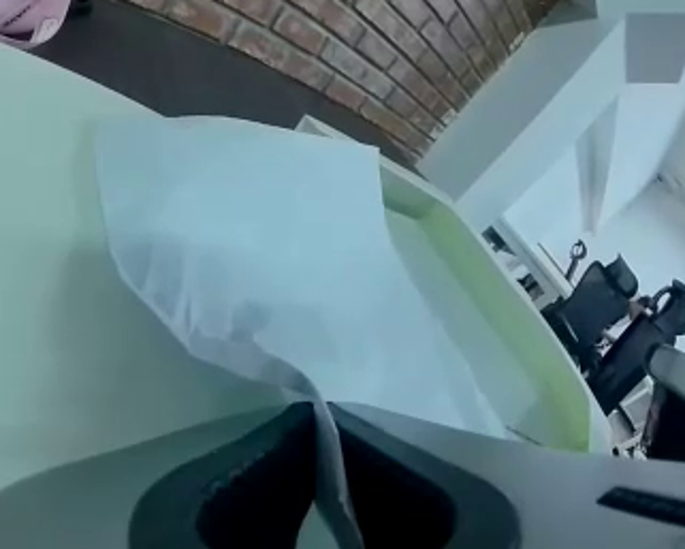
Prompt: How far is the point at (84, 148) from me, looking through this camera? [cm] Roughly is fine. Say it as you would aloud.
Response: twelve centimetres

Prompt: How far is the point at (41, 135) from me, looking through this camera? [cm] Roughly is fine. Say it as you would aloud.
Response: ten centimetres

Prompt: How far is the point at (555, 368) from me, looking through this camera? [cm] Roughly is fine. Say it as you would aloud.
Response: twenty-seven centimetres

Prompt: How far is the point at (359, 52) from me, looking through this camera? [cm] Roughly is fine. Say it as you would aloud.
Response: fifty-nine centimetres

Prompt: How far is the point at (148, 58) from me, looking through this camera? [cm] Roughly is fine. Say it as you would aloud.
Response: twenty-five centimetres

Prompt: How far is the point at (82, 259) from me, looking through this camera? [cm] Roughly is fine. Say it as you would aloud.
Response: ten centimetres

